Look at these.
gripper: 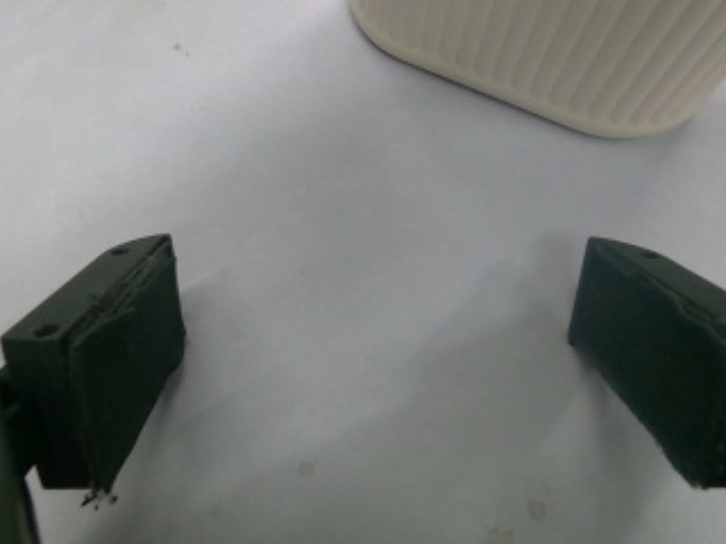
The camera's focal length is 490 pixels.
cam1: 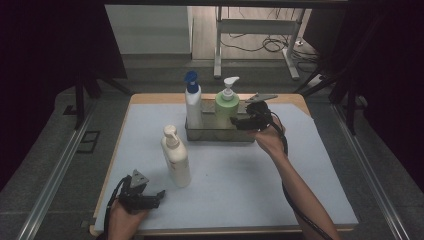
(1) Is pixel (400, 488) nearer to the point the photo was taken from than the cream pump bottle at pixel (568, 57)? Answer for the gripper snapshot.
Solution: yes
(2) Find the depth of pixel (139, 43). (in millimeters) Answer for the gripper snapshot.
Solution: 135 mm
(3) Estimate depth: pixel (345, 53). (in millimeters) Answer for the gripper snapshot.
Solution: 136 mm
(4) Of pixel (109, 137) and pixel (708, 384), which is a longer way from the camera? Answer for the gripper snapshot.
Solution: pixel (109, 137)
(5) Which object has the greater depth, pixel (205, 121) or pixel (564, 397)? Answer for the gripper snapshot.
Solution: pixel (205, 121)
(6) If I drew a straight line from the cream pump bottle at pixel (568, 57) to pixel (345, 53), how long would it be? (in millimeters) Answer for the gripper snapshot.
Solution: 57 mm
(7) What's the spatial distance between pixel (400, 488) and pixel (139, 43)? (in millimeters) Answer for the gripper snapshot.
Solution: 132 mm
